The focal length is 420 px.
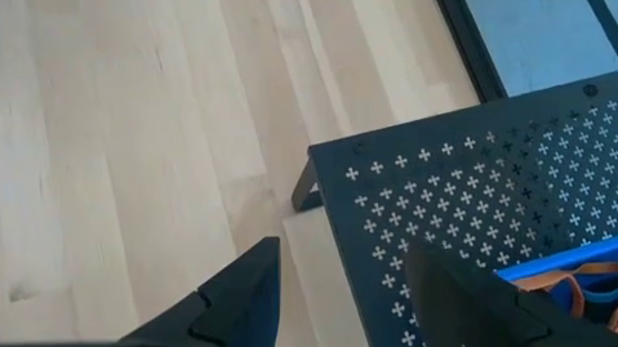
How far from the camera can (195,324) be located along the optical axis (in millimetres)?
62

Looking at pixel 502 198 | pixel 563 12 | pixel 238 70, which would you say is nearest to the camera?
pixel 502 198

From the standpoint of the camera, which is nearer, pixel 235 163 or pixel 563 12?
pixel 235 163

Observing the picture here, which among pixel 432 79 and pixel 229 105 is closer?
pixel 229 105

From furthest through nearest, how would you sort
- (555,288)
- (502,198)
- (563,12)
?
(563,12) → (502,198) → (555,288)

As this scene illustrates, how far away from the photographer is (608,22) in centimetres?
160.2

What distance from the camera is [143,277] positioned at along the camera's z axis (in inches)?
14.12

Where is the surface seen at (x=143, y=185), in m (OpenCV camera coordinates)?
(-0.151, 0.011, 0.382)

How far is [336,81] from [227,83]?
0.111 meters

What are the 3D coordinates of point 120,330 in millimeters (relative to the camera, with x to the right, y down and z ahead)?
(-157, 131, 344)

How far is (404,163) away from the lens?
252mm

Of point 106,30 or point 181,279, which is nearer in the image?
point 181,279

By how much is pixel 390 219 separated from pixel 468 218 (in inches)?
1.91

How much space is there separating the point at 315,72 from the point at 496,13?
1387mm

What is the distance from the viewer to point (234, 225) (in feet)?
1.251

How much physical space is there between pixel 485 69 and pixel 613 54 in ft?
4.930

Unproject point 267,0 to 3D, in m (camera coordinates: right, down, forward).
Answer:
(-0.044, -0.187, 0.456)

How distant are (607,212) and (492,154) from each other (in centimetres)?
8.1

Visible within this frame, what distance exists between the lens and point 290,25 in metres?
0.450

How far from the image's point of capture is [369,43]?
0.456 m

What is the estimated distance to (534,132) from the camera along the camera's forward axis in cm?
27.0

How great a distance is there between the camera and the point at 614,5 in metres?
1.631

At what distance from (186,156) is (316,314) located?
0.188 metres
